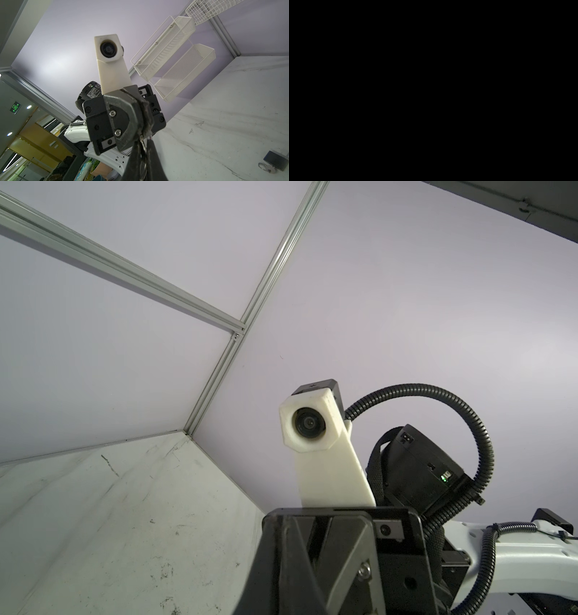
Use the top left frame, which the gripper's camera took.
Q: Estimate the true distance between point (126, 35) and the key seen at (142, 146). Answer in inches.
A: 23.6
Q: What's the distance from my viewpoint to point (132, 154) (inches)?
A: 2.9
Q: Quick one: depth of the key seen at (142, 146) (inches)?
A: 3.3
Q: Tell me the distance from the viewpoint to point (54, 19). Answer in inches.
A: 21.9
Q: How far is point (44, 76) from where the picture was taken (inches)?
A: 24.7
